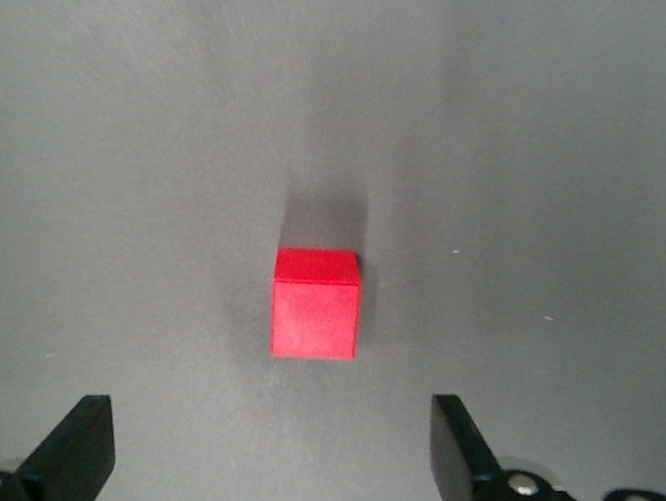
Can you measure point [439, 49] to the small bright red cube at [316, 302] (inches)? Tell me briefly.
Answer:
That's roughly 4.5 inches.
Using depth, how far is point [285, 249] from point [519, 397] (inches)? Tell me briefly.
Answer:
Somewhere around 5.5 inches.
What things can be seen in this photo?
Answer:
A red cube, a plain grey surface, a few tiny pale specks, and two black gripper fingers.
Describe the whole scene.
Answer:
A single red block sits near the middle of a plain grey surface, with a soft shadow around it. Two black gripper fingers reach in from the bottom left and bottom right, and neither is touching the block. A few tiny pale specks are scattered on the surface.
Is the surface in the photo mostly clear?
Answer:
Yes, it's mostly clear.
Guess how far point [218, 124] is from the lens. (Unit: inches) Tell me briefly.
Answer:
I'd say 8.9 inches.
